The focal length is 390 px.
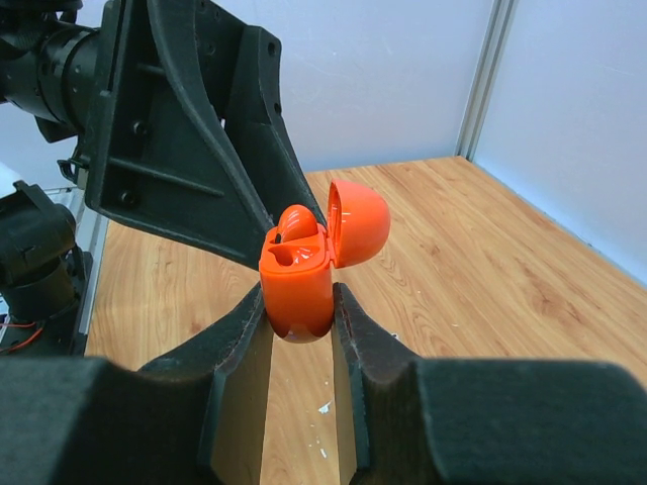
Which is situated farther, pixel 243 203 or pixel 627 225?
pixel 627 225

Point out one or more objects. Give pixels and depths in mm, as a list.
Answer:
- open orange-red charging case (304,265): 108 mm
- orange-red earbud (298,225): 127 mm

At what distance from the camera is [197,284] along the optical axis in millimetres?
509

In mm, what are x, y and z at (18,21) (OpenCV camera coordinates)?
(-149, -108, 193)

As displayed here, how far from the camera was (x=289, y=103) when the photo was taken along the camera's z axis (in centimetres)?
71.8

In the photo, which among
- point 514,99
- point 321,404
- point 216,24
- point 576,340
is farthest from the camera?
point 514,99

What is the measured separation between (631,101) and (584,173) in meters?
0.121

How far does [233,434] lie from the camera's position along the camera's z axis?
0.075m

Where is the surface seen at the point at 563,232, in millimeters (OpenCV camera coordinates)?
(402, -12, 644)

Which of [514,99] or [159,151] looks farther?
[514,99]

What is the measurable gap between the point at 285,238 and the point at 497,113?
811mm

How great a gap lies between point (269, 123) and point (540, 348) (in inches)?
16.35

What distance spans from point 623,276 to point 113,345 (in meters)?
0.676

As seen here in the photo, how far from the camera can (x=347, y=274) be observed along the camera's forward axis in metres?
0.536

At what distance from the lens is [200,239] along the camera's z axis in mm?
159

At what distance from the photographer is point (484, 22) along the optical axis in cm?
74.6

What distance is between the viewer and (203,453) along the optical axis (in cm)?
6.2

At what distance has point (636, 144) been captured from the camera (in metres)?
0.554
